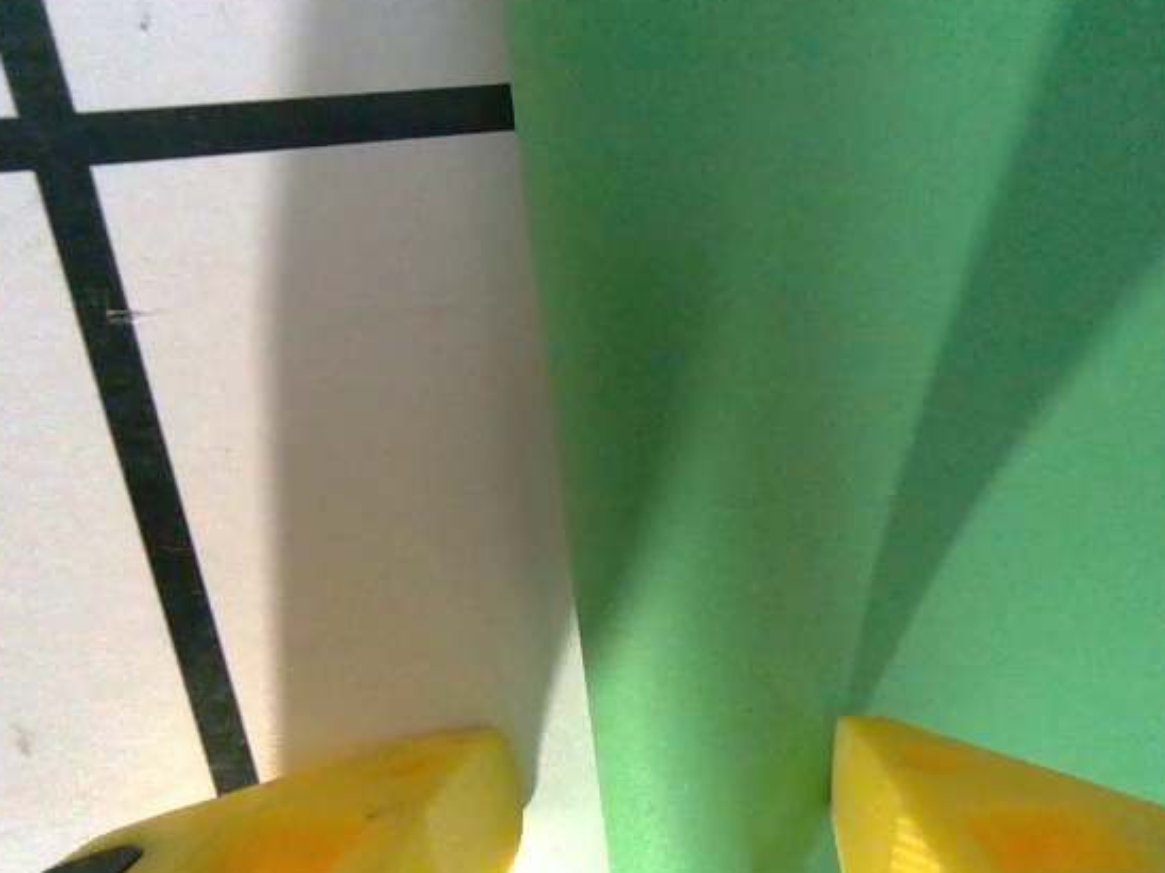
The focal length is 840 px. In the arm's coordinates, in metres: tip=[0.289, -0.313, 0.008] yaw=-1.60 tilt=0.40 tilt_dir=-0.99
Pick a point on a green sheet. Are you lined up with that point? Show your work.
Green sheet: at (898, 209)
Where the gripper would land: (659, 755)
Offset right in the picture ≈ 0.023 m
Offset up in the picture ≈ 0.059 m
Picture right, in the arm's axes = (cos(yaw), sin(yaw)) = (cos(-1.60), sin(-1.60)) = (-0.029, -1.000)
Picture up, in the arm's axes = (-sin(yaw), cos(yaw)) = (1.000, -0.029)
Move = offset right * picture right + offset up * picture up = 0.023 * (-0.029, -1.000) + 0.059 * (1.000, -0.029) = (0.058, -0.025) m
New position = tip + move = (0.289, -0.313) + (0.058, -0.025) = (0.347, -0.338) m
Distance to move = sqrt(0.058^2 + (-0.025)^2) = 0.063 m
Lined up (within 0.02 m)? 0.063 >= 0.02, so no
